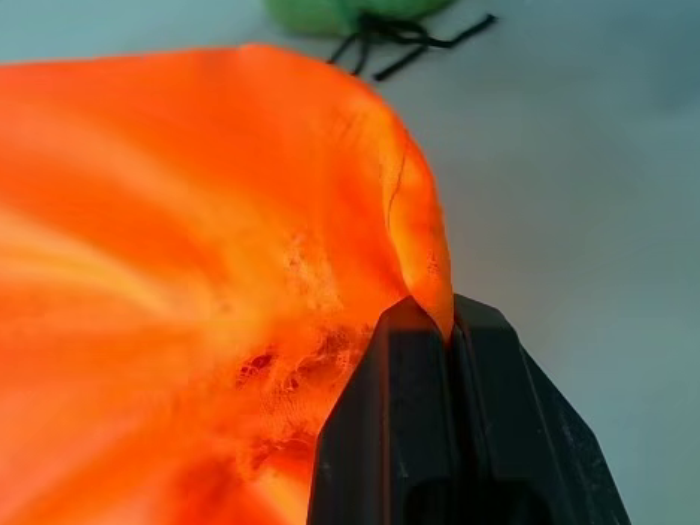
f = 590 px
Q: What distance is point (x=258, y=193) from the camera at?
A: 6.1 cm B: 13.1 cm C: 2.9 cm
A: B
Q: I'd like the distance from the camera to point (x=382, y=279).
A: 21.3 cm B: 5.7 cm C: 11.0 cm D: 3.0 cm
A: C
Q: What's the range from the camera to point (x=164, y=510)?
A: 24.5 cm B: 17.0 cm C: 11.8 cm
A: C
Q: From the camera, how far is point (x=136, y=363)?
A: 8.9 cm B: 13.6 cm
A: B
